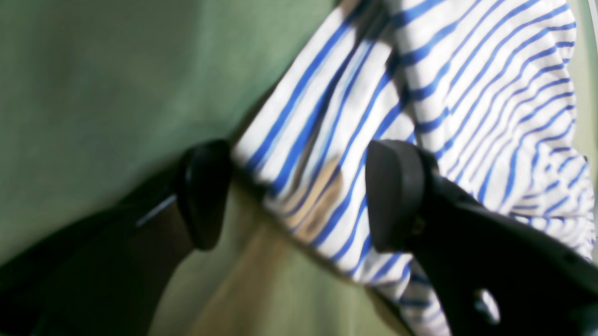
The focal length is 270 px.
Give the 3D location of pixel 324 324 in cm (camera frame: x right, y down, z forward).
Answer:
(1.6, 9.9, 16.4)

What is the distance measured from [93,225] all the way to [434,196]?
87 mm

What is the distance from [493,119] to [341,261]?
0.595ft

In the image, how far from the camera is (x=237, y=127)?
0.395 feet

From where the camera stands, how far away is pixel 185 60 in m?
0.105

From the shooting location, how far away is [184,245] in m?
0.085

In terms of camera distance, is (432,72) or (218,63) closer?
(218,63)

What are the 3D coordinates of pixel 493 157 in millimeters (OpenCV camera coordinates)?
(167, -9, 227)

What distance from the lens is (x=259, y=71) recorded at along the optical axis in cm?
12.1

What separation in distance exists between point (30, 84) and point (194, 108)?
5.0 centimetres

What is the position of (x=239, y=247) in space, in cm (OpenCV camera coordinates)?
(-2.9, 3.9, 12.9)

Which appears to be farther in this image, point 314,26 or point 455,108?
point 455,108

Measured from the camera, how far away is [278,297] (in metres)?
0.144

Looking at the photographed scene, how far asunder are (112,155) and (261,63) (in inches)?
2.79

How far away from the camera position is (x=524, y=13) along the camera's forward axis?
212mm

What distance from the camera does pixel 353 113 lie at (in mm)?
145

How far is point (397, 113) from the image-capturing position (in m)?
0.161

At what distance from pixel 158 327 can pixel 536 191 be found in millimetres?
307

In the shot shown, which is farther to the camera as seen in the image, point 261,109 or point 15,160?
point 261,109

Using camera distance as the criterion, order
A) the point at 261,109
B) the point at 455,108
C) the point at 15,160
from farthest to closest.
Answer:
the point at 455,108, the point at 261,109, the point at 15,160

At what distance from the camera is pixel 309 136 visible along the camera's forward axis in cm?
13.6

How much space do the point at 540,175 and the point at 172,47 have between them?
0.309 m

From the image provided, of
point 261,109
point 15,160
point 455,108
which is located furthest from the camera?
point 455,108
